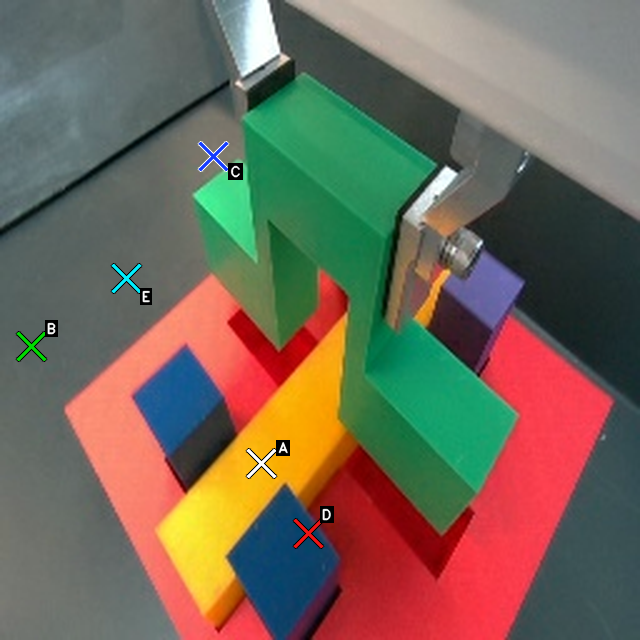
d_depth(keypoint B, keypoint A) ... 12.9 centimeters
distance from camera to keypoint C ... 41.2 centimeters
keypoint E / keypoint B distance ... 8.2 centimeters
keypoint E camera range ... 34.2 centimeters
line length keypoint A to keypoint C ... 30.3 centimeters
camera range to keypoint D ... 14.3 centimeters
